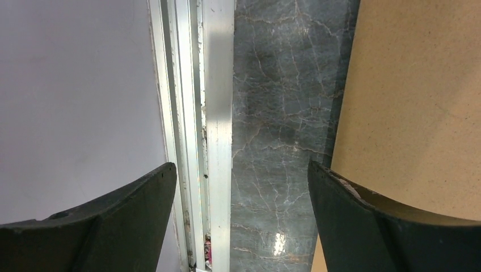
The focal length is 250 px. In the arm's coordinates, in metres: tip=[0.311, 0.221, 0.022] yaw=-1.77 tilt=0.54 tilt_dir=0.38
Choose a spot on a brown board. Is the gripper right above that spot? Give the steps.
Brown board: at (408, 148)
Spot straight below the gripper: (247, 156)
Error right in the picture ≈ 0.088 m
Error up in the picture ≈ 0.020 m
Picture right, in the arm's axes = (cos(yaw), sin(yaw)) = (cos(-1.77), sin(-1.77)) = (-0.198, -0.980)
Picture up, in the arm's axes = (-sin(yaw), cos(yaw)) = (0.980, -0.198)
Move = error right × picture right + error up × picture up = 0.088 × (-0.198, -0.980) + 0.020 × (0.980, -0.198) = (0.002, -0.090) m
New position = tip + move = (0.311, 0.221) + (0.002, -0.090) = (0.313, 0.131) m
Distance to move = √(0.002² + (-0.090)²) = 0.090 m
Lined up (within 0.02 m)? 0.090 ≥ 0.02, so no
